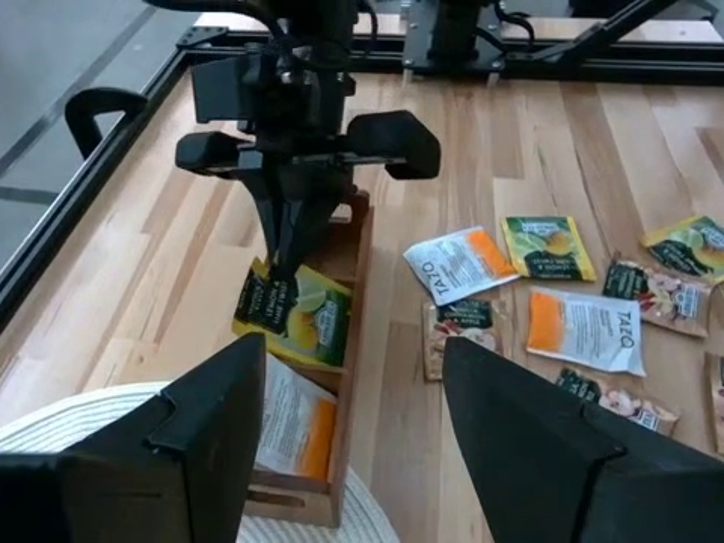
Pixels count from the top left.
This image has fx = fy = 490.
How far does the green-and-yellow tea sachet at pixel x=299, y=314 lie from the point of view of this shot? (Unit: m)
0.34
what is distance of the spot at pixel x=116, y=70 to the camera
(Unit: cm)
235
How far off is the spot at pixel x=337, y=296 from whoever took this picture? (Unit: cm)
36
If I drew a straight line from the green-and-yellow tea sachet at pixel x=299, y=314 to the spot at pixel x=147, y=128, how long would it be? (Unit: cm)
38
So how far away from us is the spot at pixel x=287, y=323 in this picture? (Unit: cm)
33
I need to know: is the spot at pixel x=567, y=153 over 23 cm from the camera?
yes
